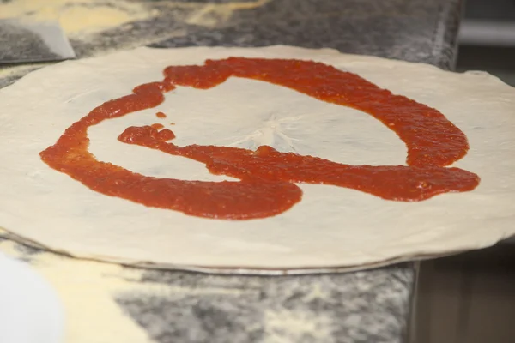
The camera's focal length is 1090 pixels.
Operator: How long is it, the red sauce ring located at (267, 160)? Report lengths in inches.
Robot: approx. 11.0 in
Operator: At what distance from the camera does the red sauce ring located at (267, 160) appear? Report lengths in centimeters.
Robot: approx. 72.0 cm
